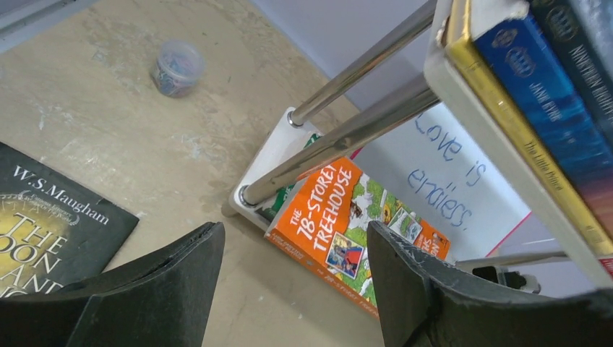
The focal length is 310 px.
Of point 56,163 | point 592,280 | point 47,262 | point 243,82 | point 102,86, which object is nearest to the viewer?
point 592,280

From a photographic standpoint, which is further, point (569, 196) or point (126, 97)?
point (126, 97)

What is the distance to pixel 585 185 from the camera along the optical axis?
7.97 inches

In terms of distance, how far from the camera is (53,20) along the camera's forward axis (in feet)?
1.25

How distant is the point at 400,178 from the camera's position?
58.7 centimetres

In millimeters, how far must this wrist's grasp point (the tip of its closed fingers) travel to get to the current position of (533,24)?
154

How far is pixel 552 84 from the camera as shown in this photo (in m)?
0.17

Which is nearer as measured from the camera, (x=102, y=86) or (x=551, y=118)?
(x=551, y=118)

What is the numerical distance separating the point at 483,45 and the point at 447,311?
15.4 cm

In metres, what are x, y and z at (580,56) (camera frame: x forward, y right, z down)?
(0.158, 0.138, -0.061)

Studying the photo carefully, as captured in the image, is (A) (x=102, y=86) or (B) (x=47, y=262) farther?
(A) (x=102, y=86)

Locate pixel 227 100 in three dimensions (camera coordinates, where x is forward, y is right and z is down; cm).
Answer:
(50.1, -13.6, -12.2)

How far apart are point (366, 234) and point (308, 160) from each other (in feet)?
0.39

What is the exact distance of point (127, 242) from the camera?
13.83 inches

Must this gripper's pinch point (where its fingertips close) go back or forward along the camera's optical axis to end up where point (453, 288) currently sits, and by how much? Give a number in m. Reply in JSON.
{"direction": "back", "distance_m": 0.076}

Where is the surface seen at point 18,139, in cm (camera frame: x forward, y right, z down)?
(32.0, -30.6, -3.8)

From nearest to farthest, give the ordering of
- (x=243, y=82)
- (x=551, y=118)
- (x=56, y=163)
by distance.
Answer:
(x=551, y=118) < (x=56, y=163) < (x=243, y=82)

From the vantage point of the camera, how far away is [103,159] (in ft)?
1.19

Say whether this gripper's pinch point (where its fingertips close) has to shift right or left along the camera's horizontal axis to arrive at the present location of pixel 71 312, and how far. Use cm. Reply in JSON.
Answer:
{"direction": "left", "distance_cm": 3.4}

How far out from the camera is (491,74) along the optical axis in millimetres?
175

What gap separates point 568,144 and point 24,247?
0.44 metres

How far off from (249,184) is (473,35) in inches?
11.76

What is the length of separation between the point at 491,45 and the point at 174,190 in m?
0.38

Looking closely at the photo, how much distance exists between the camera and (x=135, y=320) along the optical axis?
0.07 m

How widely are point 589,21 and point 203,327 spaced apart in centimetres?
22.5

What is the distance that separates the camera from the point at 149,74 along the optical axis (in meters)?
0.43

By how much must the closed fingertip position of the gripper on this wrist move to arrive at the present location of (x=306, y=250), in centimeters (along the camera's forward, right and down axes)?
(15.9, 0.3, 4.8)
